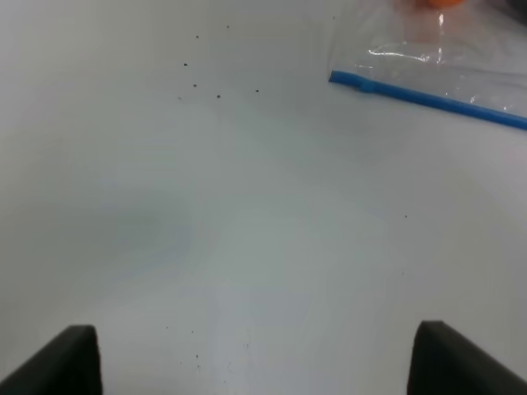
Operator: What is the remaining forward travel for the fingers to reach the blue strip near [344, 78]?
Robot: 409 mm.
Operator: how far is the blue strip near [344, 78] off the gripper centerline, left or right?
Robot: 90 mm right.
